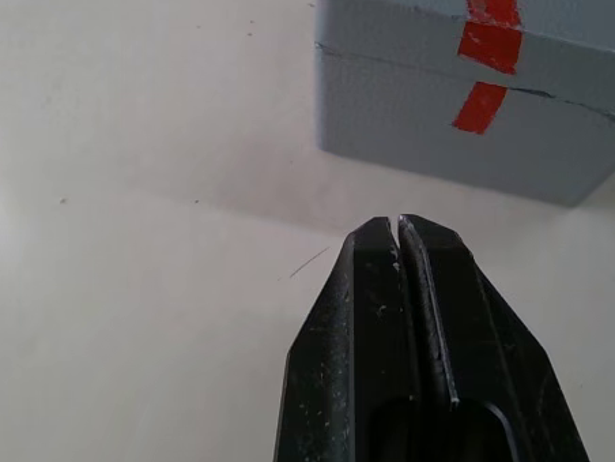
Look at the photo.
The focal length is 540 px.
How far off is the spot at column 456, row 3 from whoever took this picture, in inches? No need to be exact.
4 inches
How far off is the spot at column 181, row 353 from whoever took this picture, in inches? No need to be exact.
5 inches
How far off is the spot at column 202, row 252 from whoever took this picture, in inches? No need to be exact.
6 inches
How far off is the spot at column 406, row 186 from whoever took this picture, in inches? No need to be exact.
6 inches
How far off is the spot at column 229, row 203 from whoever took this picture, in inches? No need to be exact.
6 inches
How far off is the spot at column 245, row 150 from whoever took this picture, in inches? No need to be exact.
6 inches
